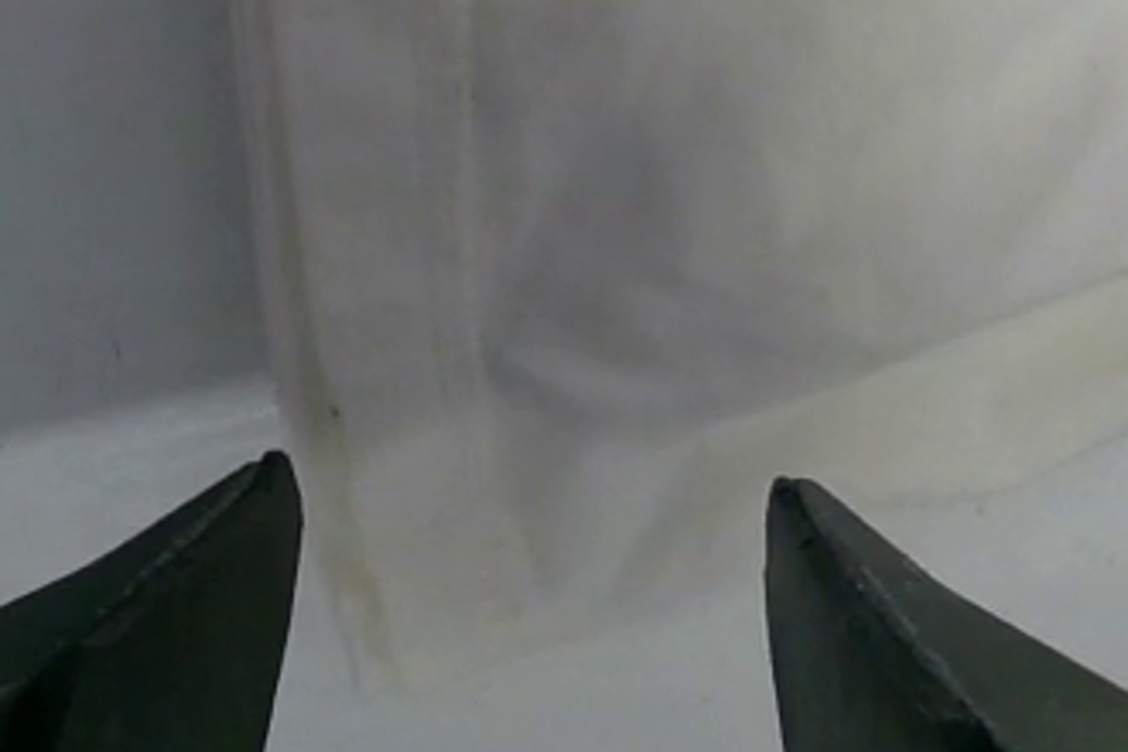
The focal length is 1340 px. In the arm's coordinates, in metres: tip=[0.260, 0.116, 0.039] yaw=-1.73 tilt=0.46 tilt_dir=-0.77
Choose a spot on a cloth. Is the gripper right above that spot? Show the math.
Cloth: pixel (897, 8)
Spot straight below the gripper: (472, 357)
Gap right in the picture: about 0.056 m
Gap up in the picture: about 0.042 m
Picture right, in the arm's axes = (cos(yaw), sin(yaw)) = (cos(-1.73), sin(-1.73)) = (-0.159, -0.987)
Picture up, in the arm's axes = (-sin(yaw), cos(yaw)) = (0.987, -0.159)
Move = gap right * picture right + gap up * picture up = 0.056 * (-0.159, -0.987) + 0.042 * (0.987, -0.159) = (0.033, -0.062) m
Goal = tip + move = (0.260, 0.116) + (0.033, -0.062) = (0.293, 0.054) m
Distance to move = sqrt(0.033^2 + (-0.062)^2) = 0.070 m
Lined up (within 0.02 m)? 0.070 >= 0.02, so no
